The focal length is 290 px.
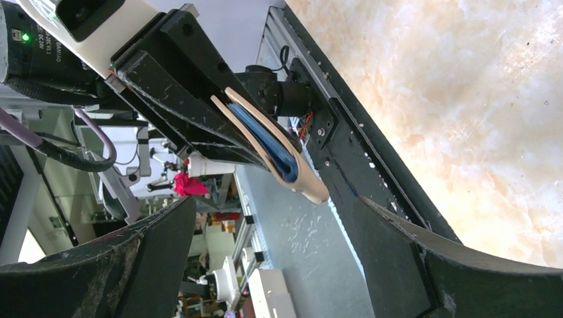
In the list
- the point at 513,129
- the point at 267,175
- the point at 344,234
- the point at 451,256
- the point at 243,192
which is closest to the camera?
the point at 451,256

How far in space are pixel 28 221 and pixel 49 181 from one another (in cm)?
60.0

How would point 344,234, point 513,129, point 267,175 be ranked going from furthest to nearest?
point 267,175
point 344,234
point 513,129

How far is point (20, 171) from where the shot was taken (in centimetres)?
387.8

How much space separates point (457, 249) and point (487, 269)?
25mm

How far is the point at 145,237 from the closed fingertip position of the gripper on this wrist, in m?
0.070

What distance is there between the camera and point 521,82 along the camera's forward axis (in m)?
0.226

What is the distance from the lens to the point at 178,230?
12.0 cm

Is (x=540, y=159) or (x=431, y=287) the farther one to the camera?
(x=540, y=159)

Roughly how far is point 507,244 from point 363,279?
211 mm

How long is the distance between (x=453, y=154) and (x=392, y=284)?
233 mm

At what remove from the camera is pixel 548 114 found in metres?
0.212

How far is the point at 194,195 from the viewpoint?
300.1 cm

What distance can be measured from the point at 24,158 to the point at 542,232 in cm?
516.1

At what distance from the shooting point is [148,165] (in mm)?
860

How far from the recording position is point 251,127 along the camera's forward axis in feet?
0.532

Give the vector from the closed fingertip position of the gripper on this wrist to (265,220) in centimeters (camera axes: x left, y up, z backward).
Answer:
(4.1, -14.0, -62.6)

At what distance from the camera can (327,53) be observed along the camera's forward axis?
1.569ft

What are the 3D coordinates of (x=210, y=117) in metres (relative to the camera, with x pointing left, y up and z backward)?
(0.045, 0.027, -0.179)

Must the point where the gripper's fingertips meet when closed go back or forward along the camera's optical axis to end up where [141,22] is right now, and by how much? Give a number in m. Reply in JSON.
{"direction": "forward", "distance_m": 0.029}

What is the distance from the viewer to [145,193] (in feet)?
9.544

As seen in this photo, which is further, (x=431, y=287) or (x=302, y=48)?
(x=302, y=48)

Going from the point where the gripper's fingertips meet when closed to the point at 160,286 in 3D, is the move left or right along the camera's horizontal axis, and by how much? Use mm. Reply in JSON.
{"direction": "left", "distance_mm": 40}

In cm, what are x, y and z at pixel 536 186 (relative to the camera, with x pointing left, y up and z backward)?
(-19.8, -2.0, -22.1)

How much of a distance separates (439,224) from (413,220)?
3.2cm

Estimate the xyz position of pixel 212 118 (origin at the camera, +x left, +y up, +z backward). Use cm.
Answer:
(4.3, 2.7, -17.9)

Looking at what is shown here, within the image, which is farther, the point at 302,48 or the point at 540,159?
the point at 302,48
